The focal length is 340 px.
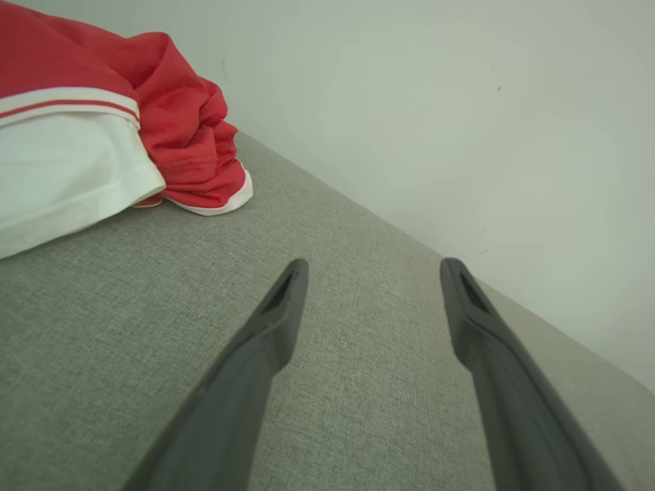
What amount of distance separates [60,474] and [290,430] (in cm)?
9.2

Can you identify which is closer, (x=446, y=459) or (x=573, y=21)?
(x=446, y=459)

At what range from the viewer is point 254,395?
0.239 ft

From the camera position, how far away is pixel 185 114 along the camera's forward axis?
0.243m

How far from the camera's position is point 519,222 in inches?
22.80

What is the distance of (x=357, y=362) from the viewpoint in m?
0.223

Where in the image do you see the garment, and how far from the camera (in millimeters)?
(36, 102), 187 millimeters

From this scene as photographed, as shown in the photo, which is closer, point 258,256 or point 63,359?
point 63,359

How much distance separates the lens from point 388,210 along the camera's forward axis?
0.607 metres

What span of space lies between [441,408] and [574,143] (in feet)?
1.700

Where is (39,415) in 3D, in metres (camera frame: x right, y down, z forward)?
(-0.113, 0.067, 0.140)

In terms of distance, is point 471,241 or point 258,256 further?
point 471,241

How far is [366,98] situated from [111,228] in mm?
434

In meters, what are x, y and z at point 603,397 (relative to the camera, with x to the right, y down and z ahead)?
(0.338, 0.190, 0.370)

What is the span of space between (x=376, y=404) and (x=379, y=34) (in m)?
0.505

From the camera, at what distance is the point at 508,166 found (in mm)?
538

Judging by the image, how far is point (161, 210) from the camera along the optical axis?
24.0 cm

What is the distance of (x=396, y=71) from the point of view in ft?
1.654
